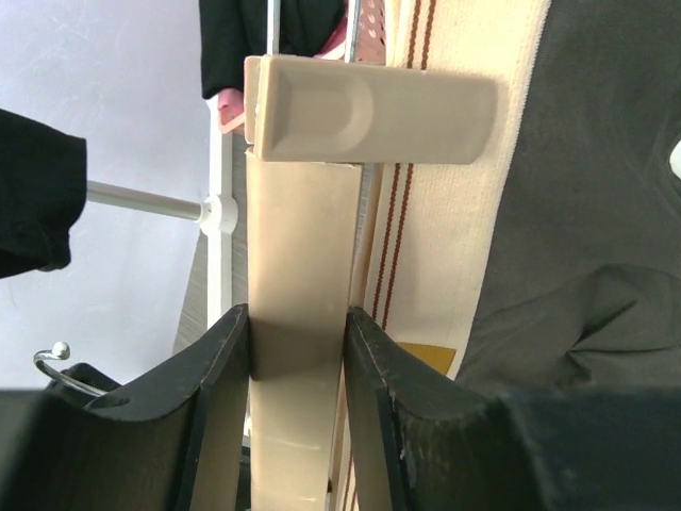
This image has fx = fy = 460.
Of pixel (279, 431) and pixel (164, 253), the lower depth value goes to pixel (279, 431).
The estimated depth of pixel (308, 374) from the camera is 12.8 centimetres.
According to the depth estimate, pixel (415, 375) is 8.8 centimetres from the camera.
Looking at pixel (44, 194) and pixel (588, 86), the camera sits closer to pixel (588, 86).
